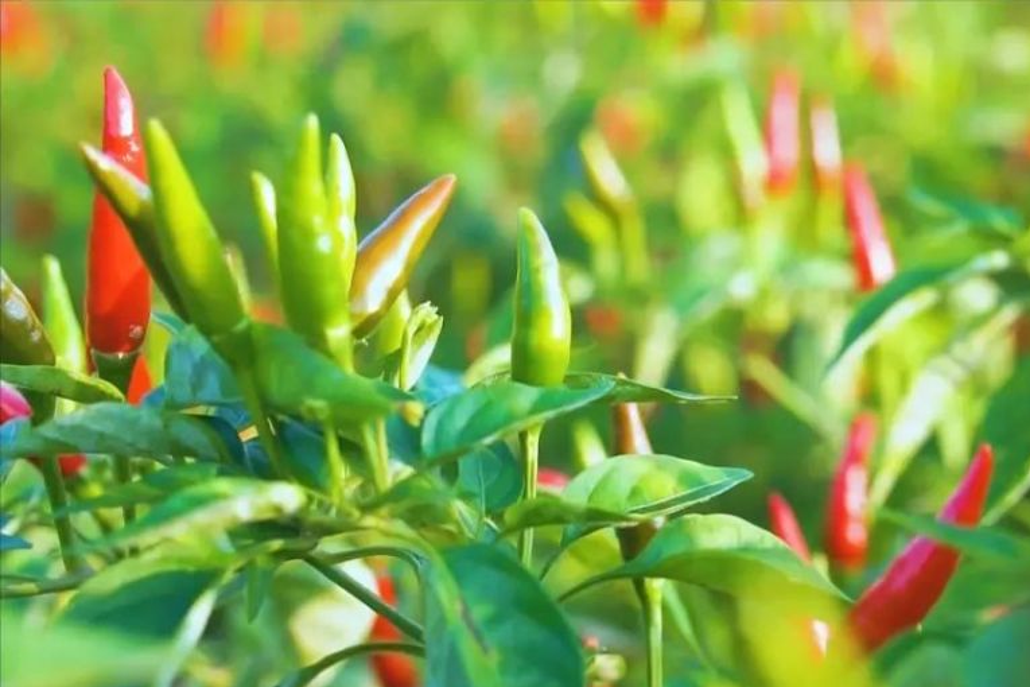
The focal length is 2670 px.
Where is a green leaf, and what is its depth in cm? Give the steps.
Pixel: (719, 559)
Opposite edges: (570, 590), (843, 596)
Apparent size = √((843 − 570)² + (596 − 590)²) = 273 px
Real size ≈ 4.9 cm
Distance = focal length × real size ÷ apparent size = 2670 × 4.9 ÷ 273 = 47.9 cm
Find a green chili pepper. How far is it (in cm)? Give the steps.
Pixel: (313, 256)
Opposite edges: (302, 123), (341, 367)
Apparent size = √((341 − 302)² + (367 − 123)²) = 247 px
Real size ≈ 4.3 cm
Distance = focal length × real size ÷ apparent size = 2670 × 4.3 ÷ 247 = 46.5 cm
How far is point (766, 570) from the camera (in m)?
0.472
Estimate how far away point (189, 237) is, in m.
0.458
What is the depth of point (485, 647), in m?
0.433
